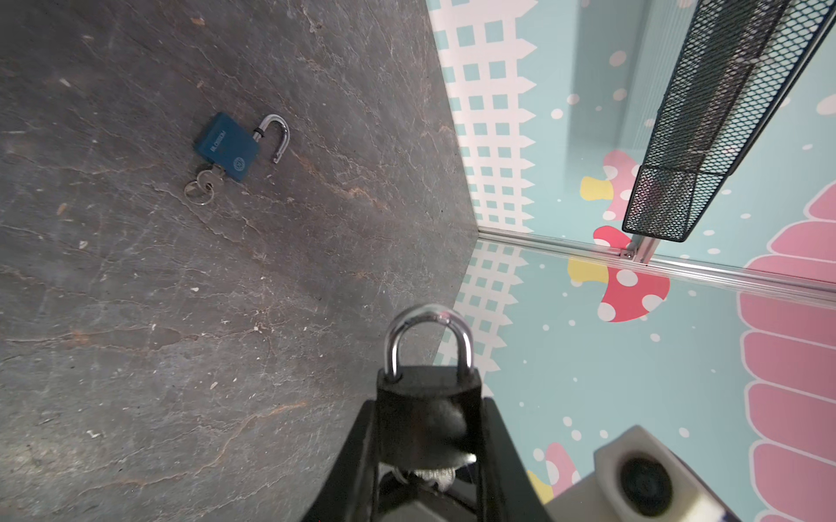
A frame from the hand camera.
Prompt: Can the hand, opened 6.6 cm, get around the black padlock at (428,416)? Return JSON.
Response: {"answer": true}

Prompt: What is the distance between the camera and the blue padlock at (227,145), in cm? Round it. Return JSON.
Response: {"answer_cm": 23}

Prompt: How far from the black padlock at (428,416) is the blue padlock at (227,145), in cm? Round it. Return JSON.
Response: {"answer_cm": 25}

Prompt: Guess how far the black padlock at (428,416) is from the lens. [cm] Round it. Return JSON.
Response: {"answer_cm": 8}

